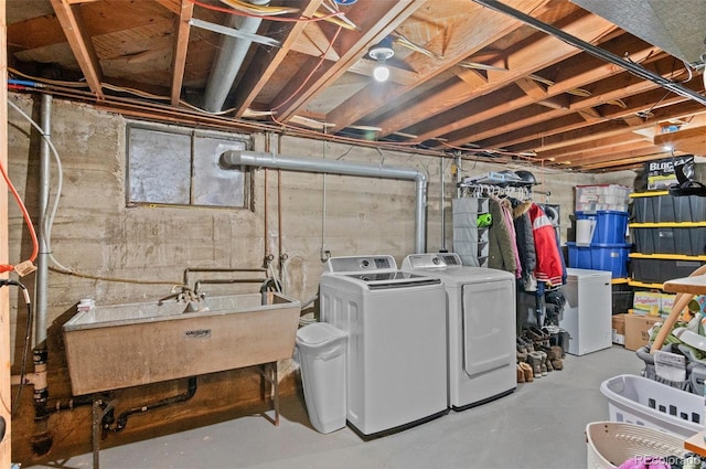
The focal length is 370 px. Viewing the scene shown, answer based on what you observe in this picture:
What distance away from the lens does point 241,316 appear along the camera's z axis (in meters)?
2.35

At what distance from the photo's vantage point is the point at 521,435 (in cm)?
256

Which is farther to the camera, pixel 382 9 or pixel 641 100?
pixel 641 100

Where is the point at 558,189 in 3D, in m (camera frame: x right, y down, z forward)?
(2.91, -0.64, 5.25)

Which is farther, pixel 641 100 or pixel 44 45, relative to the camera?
pixel 641 100

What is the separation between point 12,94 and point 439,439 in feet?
11.7

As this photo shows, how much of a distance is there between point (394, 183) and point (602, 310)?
2.91 m

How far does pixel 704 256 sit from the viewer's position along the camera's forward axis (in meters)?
3.99

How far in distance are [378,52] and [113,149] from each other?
200 centimetres

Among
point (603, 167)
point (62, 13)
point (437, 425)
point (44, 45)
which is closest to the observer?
point (62, 13)

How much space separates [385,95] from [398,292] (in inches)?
53.3

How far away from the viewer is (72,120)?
2.51 m

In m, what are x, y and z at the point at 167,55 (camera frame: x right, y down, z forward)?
(-1.16, -1.11, 2.31)

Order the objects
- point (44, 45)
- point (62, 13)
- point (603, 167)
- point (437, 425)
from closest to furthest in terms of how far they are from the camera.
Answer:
point (62, 13)
point (44, 45)
point (437, 425)
point (603, 167)

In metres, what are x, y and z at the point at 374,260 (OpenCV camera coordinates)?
(0.20, 0.25, 3.47)

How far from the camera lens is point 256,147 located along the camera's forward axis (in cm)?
314

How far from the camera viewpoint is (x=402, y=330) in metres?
2.62

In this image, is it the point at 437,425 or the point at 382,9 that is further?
the point at 437,425

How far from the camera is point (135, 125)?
8.96ft

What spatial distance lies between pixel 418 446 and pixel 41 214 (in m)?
2.86

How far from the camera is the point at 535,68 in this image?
203cm

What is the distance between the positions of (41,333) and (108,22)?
1933 millimetres

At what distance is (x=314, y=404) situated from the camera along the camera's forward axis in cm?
265
